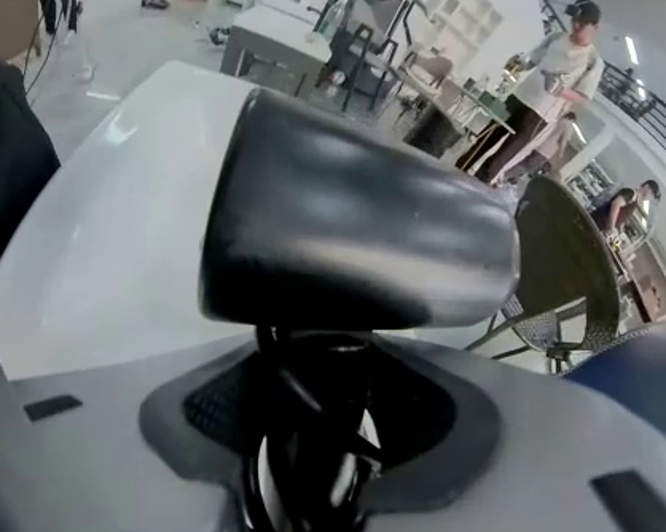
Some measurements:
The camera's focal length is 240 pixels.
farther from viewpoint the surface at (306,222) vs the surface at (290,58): surface at (290,58)
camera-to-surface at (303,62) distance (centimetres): 72
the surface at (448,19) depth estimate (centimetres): 200
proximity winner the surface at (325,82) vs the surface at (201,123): surface at (201,123)
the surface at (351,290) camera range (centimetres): 8
